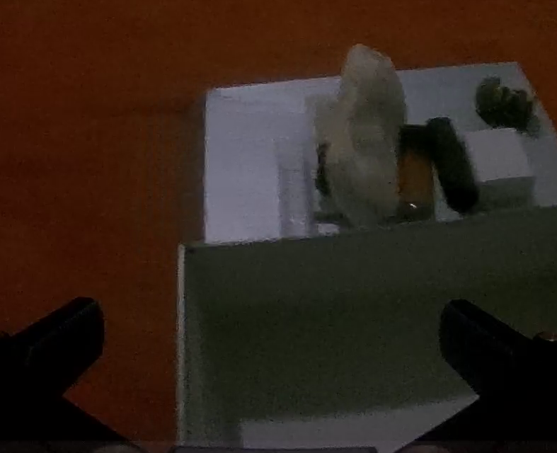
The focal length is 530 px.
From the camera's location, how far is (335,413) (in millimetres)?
390

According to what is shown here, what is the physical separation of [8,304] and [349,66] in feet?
1.259

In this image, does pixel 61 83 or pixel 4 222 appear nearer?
pixel 4 222

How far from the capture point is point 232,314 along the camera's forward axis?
399 mm

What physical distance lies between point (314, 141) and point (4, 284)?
33.5 cm

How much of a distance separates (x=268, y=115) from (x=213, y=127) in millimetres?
57

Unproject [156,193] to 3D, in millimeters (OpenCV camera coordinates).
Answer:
(-121, -32, 511)

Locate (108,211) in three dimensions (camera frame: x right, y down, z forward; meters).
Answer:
(-0.168, -0.013, 0.504)

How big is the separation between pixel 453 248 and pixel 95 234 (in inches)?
12.99

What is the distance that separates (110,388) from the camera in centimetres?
41.3

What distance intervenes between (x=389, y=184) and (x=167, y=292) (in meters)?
0.213

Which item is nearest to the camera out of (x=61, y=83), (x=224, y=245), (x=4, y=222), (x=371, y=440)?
(x=224, y=245)

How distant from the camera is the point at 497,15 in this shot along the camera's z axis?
631 millimetres

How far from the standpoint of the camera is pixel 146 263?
0.473 metres

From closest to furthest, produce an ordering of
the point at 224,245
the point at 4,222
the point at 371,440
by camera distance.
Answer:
the point at 224,245, the point at 371,440, the point at 4,222

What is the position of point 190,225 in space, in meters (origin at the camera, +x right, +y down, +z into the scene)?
(-0.083, -0.001, 0.491)

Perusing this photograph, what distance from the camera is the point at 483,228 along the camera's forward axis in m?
0.333

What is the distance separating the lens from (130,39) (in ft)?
2.108

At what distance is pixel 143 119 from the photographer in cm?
56.4

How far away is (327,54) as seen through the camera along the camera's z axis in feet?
1.979

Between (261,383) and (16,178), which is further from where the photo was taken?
(16,178)

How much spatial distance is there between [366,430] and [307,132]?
11.09 inches

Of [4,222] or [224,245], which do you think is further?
[4,222]
